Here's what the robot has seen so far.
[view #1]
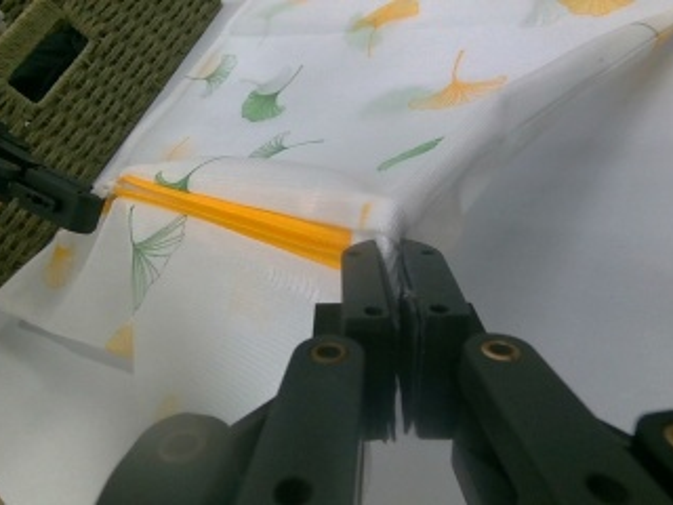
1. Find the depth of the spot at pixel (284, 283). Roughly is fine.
About 17 centimetres
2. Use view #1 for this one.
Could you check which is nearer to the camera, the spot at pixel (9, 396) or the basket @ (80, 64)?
The spot at pixel (9, 396)
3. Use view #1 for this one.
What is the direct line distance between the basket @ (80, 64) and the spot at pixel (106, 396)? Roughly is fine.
About 31 centimetres
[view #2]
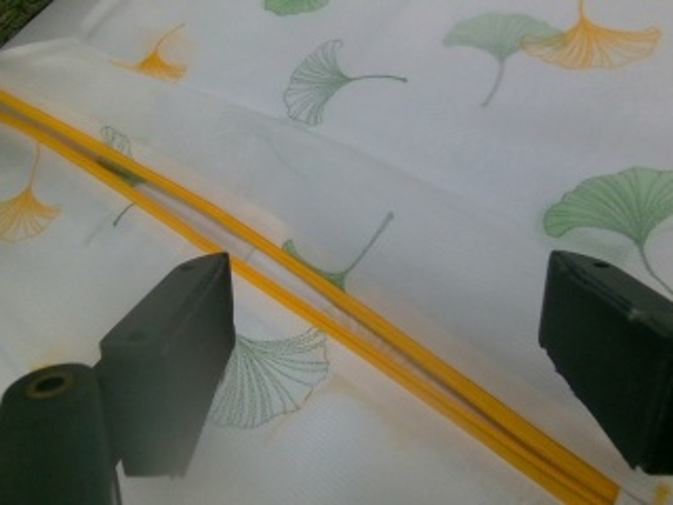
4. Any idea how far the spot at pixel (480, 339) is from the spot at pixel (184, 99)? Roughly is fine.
About 19 centimetres
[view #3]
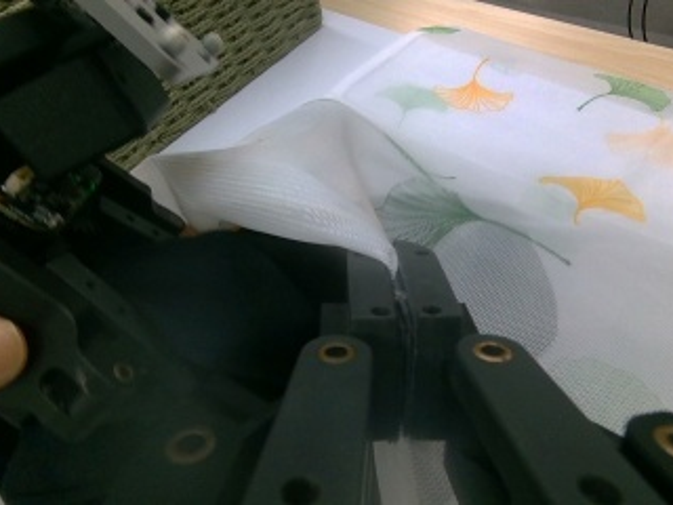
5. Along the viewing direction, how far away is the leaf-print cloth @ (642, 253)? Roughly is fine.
About 23 centimetres
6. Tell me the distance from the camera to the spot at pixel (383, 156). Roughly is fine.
About 30 centimetres
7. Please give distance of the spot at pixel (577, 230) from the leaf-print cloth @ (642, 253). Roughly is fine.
About 3 centimetres
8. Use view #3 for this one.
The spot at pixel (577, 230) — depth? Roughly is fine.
About 24 centimetres
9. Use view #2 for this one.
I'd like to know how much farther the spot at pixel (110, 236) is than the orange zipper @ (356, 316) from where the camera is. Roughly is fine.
About 5 centimetres
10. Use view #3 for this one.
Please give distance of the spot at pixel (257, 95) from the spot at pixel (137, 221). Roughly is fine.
About 24 centimetres
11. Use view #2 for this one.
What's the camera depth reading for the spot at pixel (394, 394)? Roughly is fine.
About 15 centimetres
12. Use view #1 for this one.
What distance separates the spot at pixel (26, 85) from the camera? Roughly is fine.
About 42 centimetres
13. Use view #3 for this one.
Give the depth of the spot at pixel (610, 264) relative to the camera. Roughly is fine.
About 23 centimetres
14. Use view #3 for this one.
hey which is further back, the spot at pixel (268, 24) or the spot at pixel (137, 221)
The spot at pixel (268, 24)
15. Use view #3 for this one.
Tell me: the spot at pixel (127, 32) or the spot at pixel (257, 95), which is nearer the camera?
The spot at pixel (127, 32)
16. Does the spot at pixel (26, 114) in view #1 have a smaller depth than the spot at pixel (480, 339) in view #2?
Nope
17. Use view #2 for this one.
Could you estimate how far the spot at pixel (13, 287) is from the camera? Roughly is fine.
About 22 centimetres
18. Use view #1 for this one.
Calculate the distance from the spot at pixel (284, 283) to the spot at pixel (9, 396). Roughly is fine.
About 28 centimetres
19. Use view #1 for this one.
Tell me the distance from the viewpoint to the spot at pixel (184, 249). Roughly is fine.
About 21 centimetres
